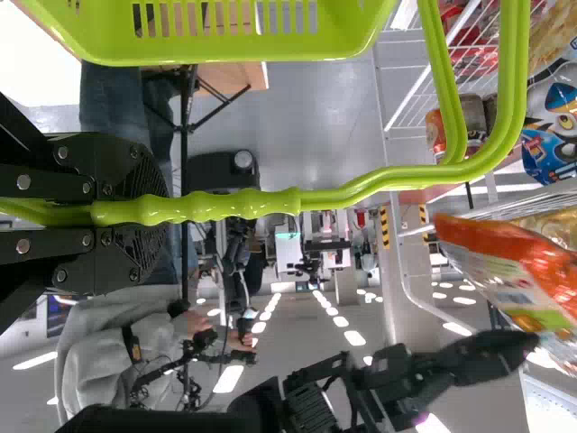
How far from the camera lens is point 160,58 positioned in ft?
1.065

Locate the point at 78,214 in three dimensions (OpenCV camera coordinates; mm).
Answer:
(-86, 1, 145)

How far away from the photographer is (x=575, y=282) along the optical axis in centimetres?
28.4

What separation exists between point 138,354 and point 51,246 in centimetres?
111.3

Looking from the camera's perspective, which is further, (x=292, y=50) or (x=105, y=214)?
(x=292, y=50)

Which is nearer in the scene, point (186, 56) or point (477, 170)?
point (477, 170)

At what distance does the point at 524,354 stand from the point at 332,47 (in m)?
0.360

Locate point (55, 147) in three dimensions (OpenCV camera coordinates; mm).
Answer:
(-88, -25, 134)

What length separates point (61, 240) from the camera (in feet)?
0.430

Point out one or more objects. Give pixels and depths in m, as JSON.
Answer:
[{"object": "lime-green slotted plastic basket", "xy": [225, 48], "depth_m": 0.331}]

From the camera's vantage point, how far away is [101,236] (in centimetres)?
15.0

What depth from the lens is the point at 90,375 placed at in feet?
3.337

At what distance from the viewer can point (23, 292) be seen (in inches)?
4.82

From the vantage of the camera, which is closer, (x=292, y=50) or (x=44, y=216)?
(x=44, y=216)

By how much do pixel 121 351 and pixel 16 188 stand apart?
1.126 metres

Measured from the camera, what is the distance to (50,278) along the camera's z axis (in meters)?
0.133

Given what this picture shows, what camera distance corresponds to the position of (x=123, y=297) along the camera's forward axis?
1182mm

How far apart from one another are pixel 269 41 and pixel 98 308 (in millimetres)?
1121
